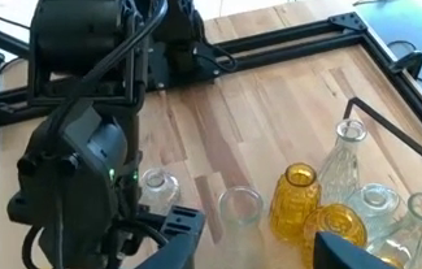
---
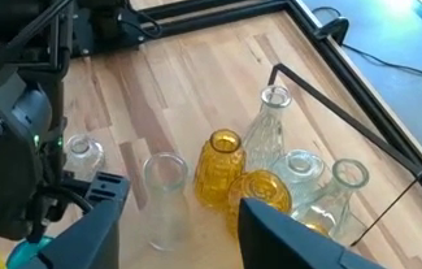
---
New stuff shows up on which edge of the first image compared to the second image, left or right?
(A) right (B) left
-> B
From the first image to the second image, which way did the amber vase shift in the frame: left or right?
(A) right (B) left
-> B
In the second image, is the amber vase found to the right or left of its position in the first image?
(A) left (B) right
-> A
